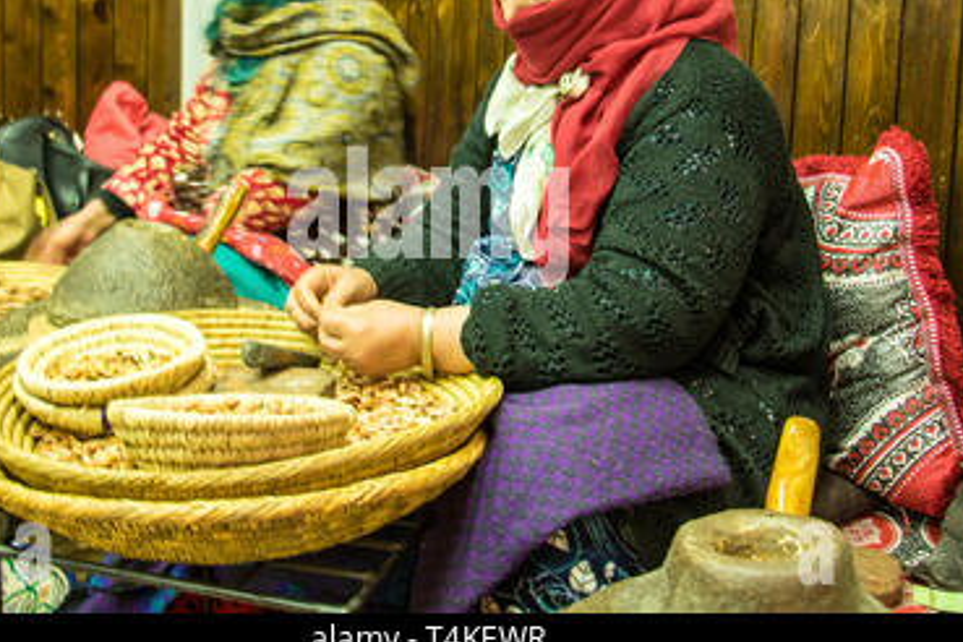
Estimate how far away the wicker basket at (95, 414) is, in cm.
120.4
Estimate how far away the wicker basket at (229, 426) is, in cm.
104.8
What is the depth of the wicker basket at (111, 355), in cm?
132.1
